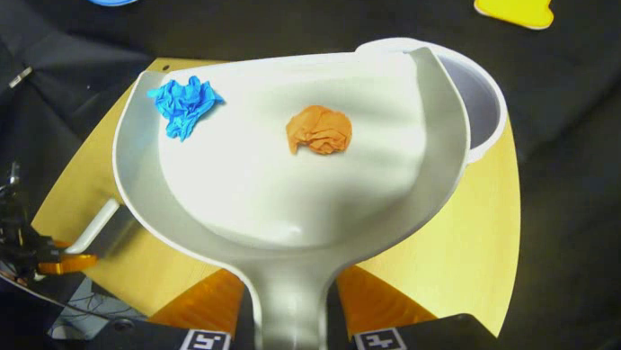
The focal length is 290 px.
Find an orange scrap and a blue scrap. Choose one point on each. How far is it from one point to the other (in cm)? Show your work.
Orange scrap: at (321, 125), depth ≈ 18.0 cm
Blue scrap: at (185, 103), depth ≈ 19.1 cm
Gap in the image plane ≈ 9.5 cm
Depth gap = 19.1 - 18.0 = 1.1 cm
Distance = √(gap in the image plane² + depth gap²) = √(9.5² + 1.1²) = 9.6 cm
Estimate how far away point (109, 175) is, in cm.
46.5
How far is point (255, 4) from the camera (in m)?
0.513
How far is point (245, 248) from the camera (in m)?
0.147
